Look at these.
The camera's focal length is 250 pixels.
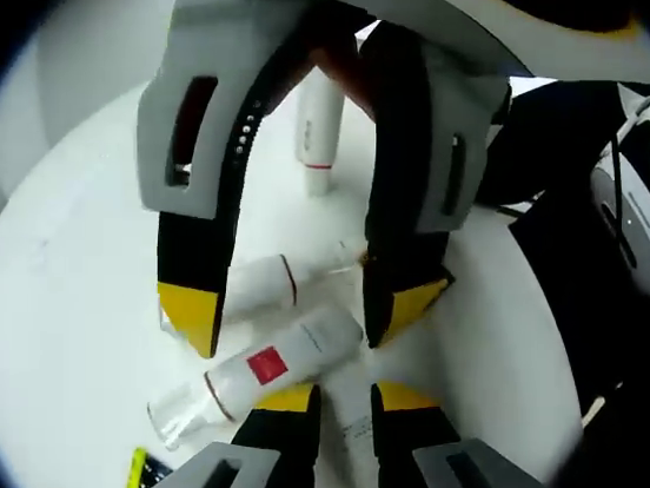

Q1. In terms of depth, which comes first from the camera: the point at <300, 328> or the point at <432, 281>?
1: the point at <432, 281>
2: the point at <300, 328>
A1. 1

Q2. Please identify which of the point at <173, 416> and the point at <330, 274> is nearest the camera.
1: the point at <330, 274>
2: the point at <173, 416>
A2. 2

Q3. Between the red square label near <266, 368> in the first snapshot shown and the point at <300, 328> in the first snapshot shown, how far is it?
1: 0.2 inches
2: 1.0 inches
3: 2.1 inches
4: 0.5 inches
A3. 2

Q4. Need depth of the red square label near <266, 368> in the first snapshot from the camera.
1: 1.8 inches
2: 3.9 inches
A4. 2

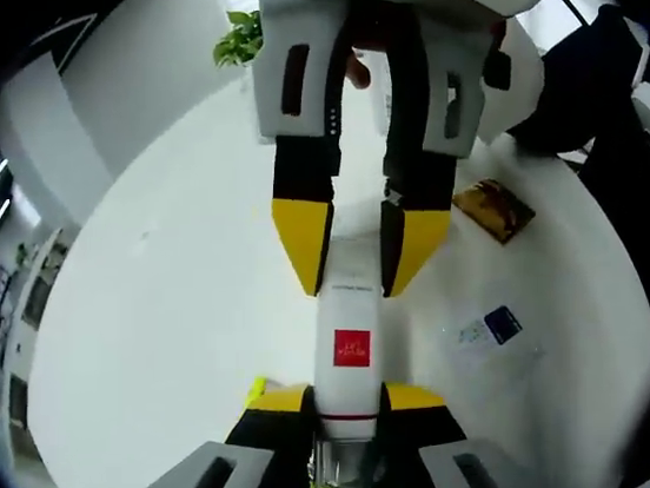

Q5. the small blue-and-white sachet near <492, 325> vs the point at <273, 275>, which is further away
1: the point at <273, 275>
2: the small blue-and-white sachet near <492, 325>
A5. 1

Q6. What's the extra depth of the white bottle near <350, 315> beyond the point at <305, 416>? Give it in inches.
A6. 1.1 inches

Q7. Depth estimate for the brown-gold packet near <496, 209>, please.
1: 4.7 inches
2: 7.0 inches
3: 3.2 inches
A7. 2

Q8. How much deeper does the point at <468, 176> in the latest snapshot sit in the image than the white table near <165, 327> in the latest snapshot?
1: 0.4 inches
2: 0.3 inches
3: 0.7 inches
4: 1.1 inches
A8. 4

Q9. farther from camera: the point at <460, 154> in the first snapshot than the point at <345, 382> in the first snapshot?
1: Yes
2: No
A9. 2

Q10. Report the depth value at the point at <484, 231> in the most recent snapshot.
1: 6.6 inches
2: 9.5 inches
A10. 1

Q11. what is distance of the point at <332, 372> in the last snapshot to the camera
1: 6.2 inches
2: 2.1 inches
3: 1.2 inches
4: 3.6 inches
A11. 4

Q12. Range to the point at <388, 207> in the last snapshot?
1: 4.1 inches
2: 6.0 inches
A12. 1

